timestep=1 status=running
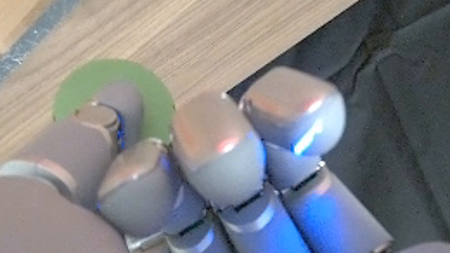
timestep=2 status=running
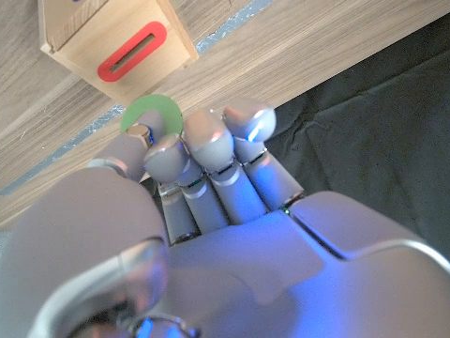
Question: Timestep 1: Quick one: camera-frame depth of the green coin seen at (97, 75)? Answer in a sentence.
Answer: The range from the camera to the green coin seen at (97, 75) is 5.1 in.

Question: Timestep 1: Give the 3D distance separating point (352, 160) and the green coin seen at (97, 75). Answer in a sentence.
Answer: Taking depth into account, point (352, 160) and the green coin seen at (97, 75) are 16.0 in apart.

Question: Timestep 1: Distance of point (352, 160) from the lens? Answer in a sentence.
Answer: Point (352, 160) has a depth from the camera of 19.1 in.

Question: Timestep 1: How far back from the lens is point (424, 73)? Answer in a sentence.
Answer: In camera coordinates, point (424, 73) has a depth of 18.9 in.

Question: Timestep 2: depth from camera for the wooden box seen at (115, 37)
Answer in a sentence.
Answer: From the lens, the wooden box seen at (115, 37) is about 5.5 in away.

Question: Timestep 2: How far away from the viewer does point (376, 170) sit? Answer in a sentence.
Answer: The distance between the lens and point (376, 170) is 18.2 in.

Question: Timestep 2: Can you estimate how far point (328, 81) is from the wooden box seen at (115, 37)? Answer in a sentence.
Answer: The Euclidean distance from the wooden box seen at (115, 37) to point (328, 81) measures 19.5 in.

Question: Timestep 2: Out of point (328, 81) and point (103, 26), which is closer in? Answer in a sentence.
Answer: Comparing how far point (328, 81) and point (103, 26) are from the camera, the nearer is point (103, 26).

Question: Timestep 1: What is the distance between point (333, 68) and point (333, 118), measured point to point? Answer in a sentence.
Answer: The estimated distance from point (333, 118) to point (333, 68) is 17.9 in.

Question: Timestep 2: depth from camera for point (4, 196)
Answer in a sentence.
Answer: The distance between the lens and point (4, 196) is 14.4 in.

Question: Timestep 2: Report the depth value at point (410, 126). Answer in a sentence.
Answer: Measured from the camera, point (410, 126) is 18.3 in away.

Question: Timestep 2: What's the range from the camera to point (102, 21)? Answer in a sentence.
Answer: The camera is separated from point (102, 21) by 5.1 in.

